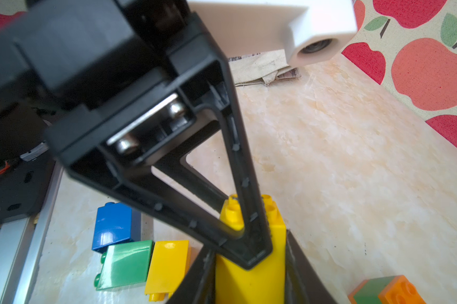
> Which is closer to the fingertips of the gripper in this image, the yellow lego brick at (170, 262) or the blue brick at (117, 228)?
The yellow lego brick
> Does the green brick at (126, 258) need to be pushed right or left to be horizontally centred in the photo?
Right
